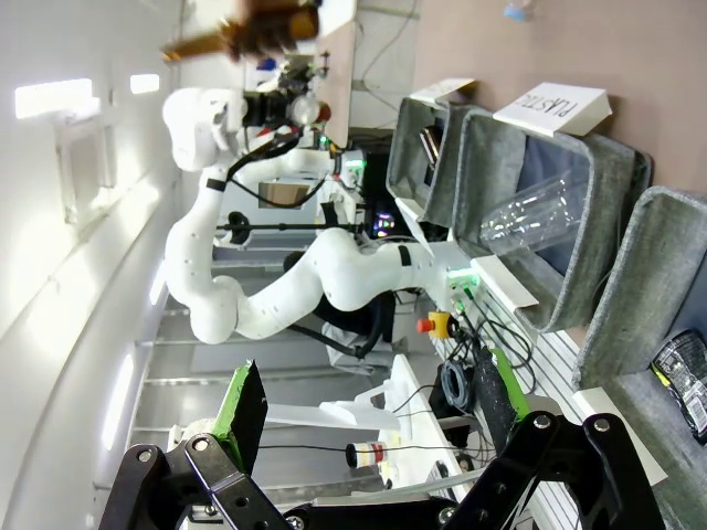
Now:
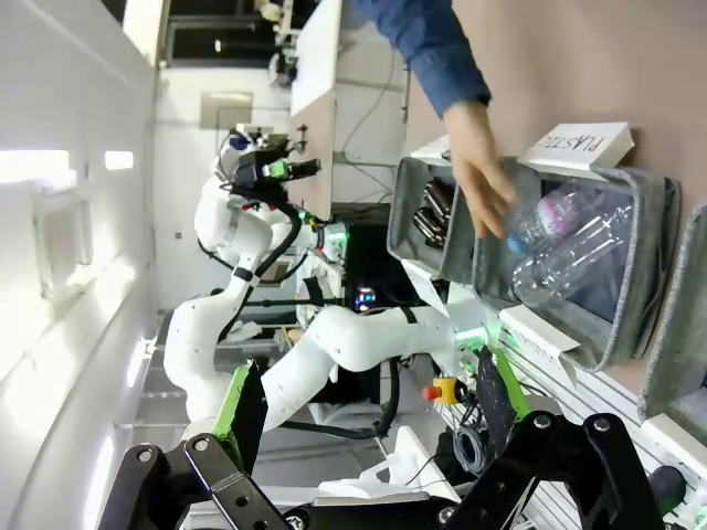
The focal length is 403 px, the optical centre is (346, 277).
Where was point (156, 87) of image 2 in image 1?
[183, 11]
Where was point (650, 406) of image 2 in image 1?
[586, 378]
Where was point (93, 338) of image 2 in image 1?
[117, 258]
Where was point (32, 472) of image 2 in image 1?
[53, 392]
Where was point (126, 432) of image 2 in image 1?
[146, 349]
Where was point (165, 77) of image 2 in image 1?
[192, 1]
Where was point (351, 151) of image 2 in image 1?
[371, 80]
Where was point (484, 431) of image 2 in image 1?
[470, 368]
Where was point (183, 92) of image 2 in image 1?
[210, 14]
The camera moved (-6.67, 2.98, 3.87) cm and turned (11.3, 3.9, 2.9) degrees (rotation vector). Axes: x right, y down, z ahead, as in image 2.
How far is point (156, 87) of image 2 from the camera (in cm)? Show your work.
Match in image 1: (183, 11)
Lens distortion: too large to triangulate
Depth ≈ 491.9 cm
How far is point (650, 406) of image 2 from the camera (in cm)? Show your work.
Match in image 1: (586, 378)
Lens distortion: too large to triangulate
Depth ≈ 28.1 cm
